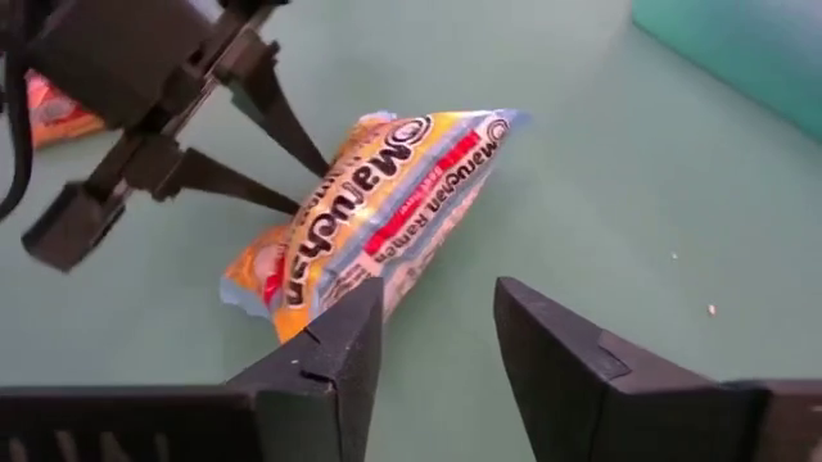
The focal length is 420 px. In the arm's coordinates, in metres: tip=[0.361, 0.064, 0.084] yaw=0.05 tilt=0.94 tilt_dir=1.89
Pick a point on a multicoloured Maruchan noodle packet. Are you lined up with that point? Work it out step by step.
Multicoloured Maruchan noodle packet: at (389, 203)
Going straight down, the gripper lands at: (504, 373)
Gap right in the picture ≈ -0.027 m
Gap up in the picture ≈ 0.052 m
Picture right, in the arm's axes = (cos(yaw), sin(yaw)) = (cos(0.05), sin(0.05)) = (0.999, 0.050)
Picture up, in the arm's axes = (-sin(yaw), cos(yaw)) = (-0.050, 0.999)
Move = gap right * picture right + gap up * picture up = -0.027 * (0.999, 0.050) + 0.052 * (-0.050, 0.999) = (-0.030, 0.051) m
New position = tip + move = (0.361, 0.064) + (-0.030, 0.051) = (0.331, 0.115) m
Length of the move = sqrt((-0.030)^2 + 0.051^2) = 0.059 m
Lined up (within 0.02 m)? 0.059 >= 0.02, so no
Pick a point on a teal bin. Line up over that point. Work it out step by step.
Teal bin: at (752, 39)
Going straight down, the gripper lands at: (504, 373)
Gap right in the picture ≈ 0.126 m
Gap up in the picture ≈ 0.127 m
Picture right, in the arm's axes = (cos(yaw), sin(yaw)) = (cos(0.05), sin(0.05)) = (0.999, 0.050)
Picture up, in the arm's axes = (-sin(yaw), cos(yaw)) = (-0.050, 0.999)
Move = gap right * picture right + gap up * picture up = 0.126 * (0.999, 0.050) + 0.127 * (-0.050, 0.999) = (0.120, 0.133) m
New position = tip + move = (0.361, 0.064) + (0.120, 0.133) = (0.481, 0.197) m
Length of the move = sqrt(0.120^2 + 0.133^2) = 0.179 m
Lined up before moving (within 0.02 m)? 0.179 >= 0.02, so no
